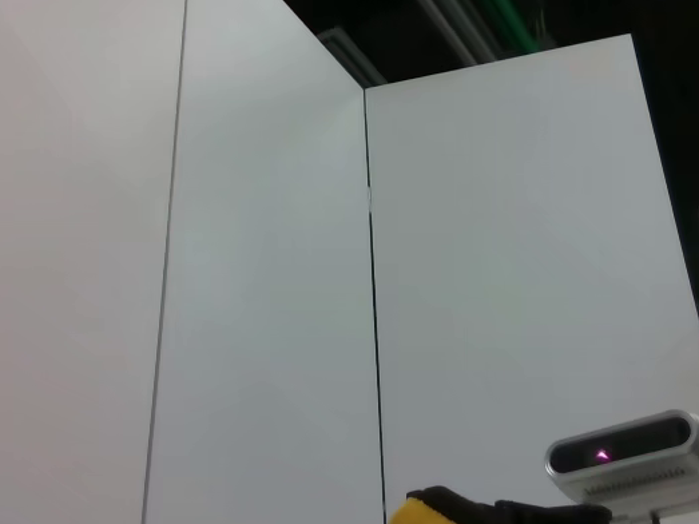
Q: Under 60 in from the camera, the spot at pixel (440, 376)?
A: Yes.
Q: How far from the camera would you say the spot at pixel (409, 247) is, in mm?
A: About 1168 mm from the camera.
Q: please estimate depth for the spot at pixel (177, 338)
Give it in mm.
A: The camera is 754 mm from the spot at pixel (177, 338).
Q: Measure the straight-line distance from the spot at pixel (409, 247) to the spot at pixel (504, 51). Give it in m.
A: I get 2.111 m.
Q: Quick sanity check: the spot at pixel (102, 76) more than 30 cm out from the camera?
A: Yes.
